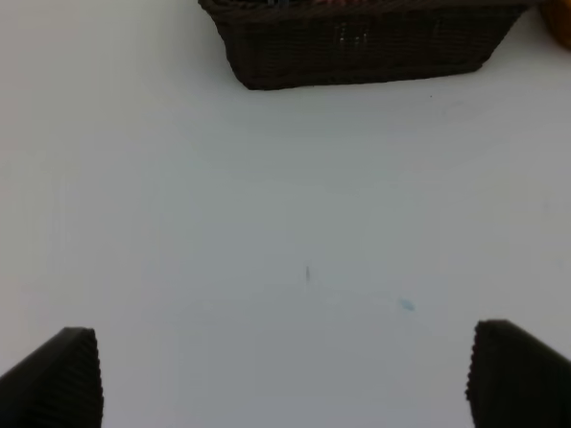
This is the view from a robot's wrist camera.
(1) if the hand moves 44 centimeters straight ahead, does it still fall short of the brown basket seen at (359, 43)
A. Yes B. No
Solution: B
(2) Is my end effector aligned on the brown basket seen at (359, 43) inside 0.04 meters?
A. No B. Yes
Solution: A
